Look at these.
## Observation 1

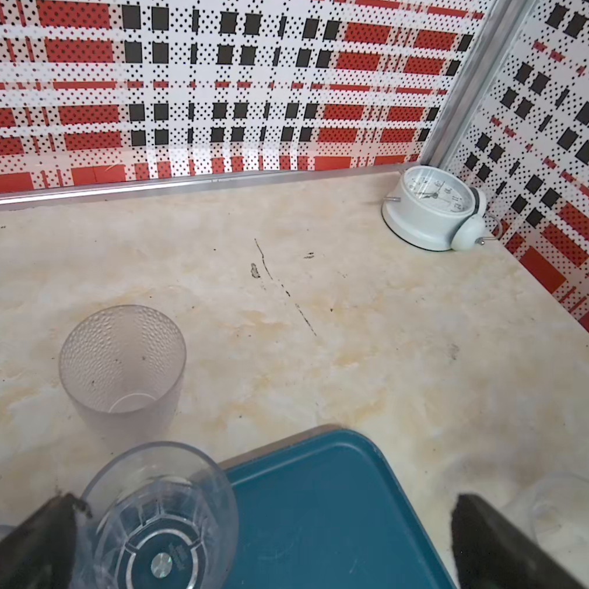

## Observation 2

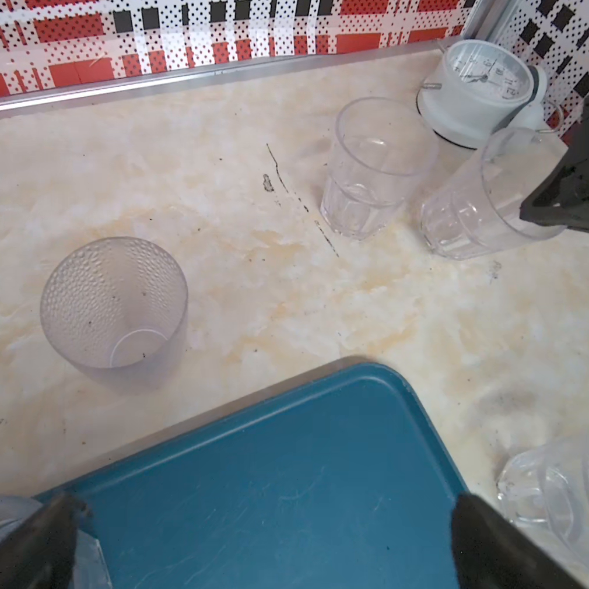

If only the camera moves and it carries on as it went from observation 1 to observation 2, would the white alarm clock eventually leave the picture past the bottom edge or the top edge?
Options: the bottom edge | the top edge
the top edge
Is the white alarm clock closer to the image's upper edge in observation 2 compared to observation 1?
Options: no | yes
yes
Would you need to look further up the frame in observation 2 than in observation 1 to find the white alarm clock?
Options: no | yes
yes
